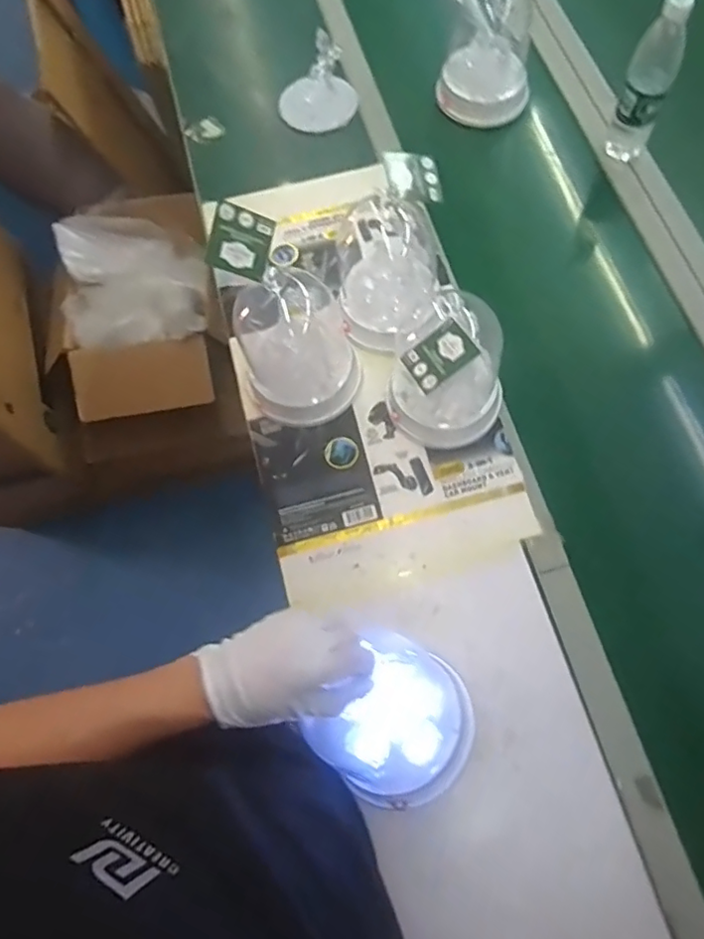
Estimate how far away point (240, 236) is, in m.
0.634
